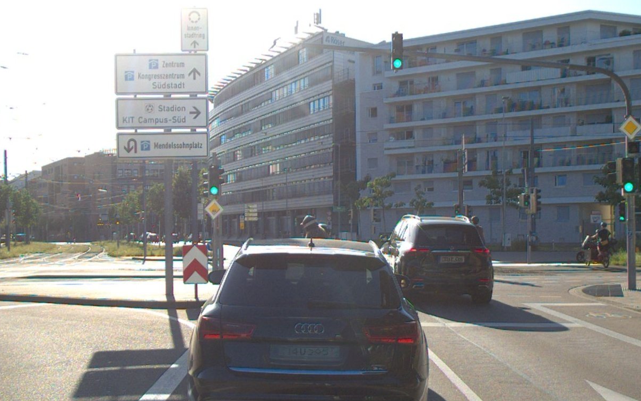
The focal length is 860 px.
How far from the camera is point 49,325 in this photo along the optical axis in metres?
14.1

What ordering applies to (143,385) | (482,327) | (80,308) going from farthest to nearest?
(80,308)
(482,327)
(143,385)

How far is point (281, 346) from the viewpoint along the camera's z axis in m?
5.91

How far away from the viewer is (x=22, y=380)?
9248mm

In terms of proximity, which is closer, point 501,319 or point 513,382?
point 513,382

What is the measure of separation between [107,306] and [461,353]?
9.22 meters

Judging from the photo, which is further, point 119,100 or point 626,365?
point 119,100

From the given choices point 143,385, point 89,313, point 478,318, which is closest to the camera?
point 143,385

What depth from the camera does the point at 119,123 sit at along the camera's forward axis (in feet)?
60.9

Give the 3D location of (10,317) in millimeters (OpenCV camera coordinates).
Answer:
(-5613, 2024, 15506)

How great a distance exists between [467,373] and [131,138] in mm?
11363

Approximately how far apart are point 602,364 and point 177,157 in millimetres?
11035

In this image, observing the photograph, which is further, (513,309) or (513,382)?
(513,309)

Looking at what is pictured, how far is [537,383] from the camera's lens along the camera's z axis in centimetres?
882

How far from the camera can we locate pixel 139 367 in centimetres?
963

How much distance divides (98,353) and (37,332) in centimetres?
291

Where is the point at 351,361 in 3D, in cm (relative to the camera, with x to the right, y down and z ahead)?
(21, 106, 586)

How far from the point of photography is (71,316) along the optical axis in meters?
15.6

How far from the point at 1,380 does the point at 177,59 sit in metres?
10.6

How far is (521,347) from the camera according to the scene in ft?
37.0

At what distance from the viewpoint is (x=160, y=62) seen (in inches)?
733

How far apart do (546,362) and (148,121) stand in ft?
36.8

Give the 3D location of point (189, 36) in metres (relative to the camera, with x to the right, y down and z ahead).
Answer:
(-2.83, -3.35, 18.64)
